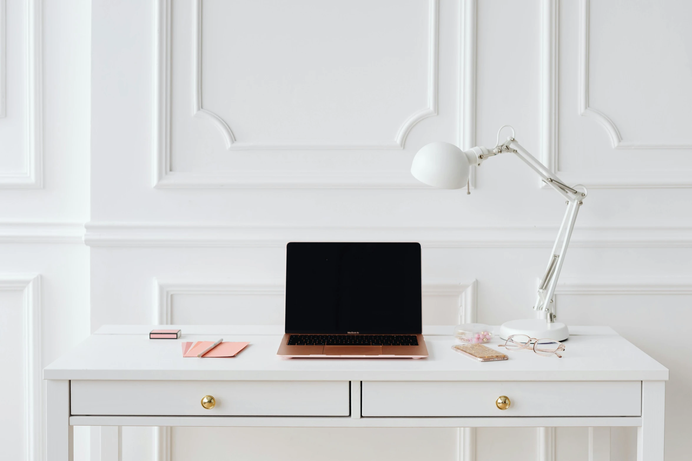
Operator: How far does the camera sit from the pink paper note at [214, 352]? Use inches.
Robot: Close to 55.8 inches.
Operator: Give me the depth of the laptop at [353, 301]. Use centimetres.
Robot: Roughly 152.4 centimetres.
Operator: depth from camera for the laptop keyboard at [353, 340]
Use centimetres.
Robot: Approximately 147.2 centimetres.
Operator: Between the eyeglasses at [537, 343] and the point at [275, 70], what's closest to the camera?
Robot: That's the eyeglasses at [537, 343].
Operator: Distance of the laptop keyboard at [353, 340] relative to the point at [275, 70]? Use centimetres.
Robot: I get 72.0 centimetres.
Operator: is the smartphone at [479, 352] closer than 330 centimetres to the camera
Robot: Yes.
